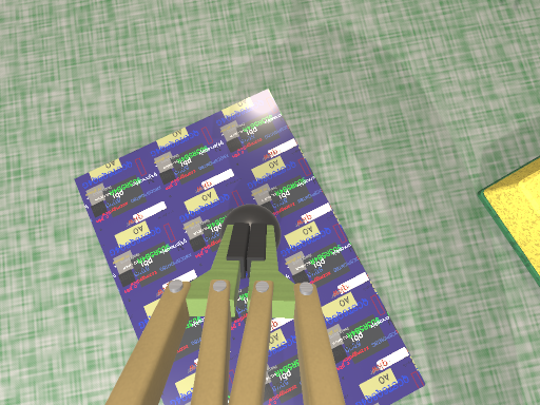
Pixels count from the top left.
**Is the surface at column 334, row 79 nearer the camera than the book at column 178, row 237 is?**
nope

**Give me the depth of the surface at column 267, row 114. A rough figure will do. Reply in plain English.**
The depth is 0.21 m.

**how far is the surface at column 58, row 309 from the book at column 178, row 237 in real life
A rough figure will do. Reply in plain English.**
Just about 0.11 m.

**How far does the camera sit from the surface at column 493, row 238? A rough figure will do. Reply in plain English.**
The surface at column 493, row 238 sits about 0.21 m away.

**distance from the surface at column 517, row 87 to the surface at column 334, row 79? A rough figure will do. Reply in plain English.**
That's roughly 0.16 m.

**What's the camera's distance to the surface at column 517, row 87? A rough figure will do. Reply in plain English.**
The camera is 0.23 m from the surface at column 517, row 87.

